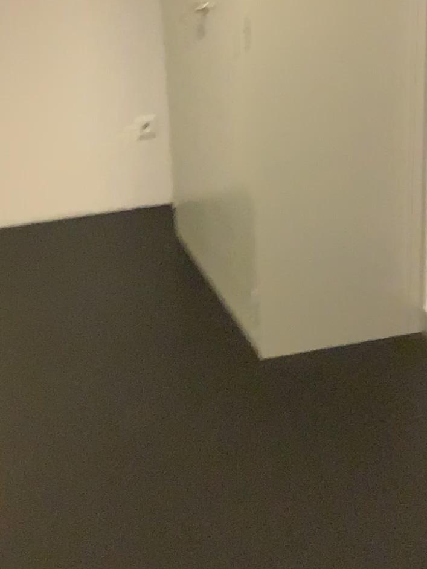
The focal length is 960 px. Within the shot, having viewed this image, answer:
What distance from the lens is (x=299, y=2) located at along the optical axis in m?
2.45

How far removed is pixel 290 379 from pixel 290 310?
0.19 meters

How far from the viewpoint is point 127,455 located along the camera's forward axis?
2456 millimetres

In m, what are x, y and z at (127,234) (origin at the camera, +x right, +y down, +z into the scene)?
(-0.34, -0.20, 3.81)

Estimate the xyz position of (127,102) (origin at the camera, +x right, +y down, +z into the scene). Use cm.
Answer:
(-34, -73, 381)

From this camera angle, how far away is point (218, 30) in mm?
2617

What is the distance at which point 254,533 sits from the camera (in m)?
2.19

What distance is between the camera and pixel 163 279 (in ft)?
11.2

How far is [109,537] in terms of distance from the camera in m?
2.18

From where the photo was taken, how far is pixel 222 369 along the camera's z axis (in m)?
2.82

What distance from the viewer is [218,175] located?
9.30ft

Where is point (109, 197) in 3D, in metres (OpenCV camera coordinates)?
(-0.43, -0.35, 3.94)

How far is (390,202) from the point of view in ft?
9.18
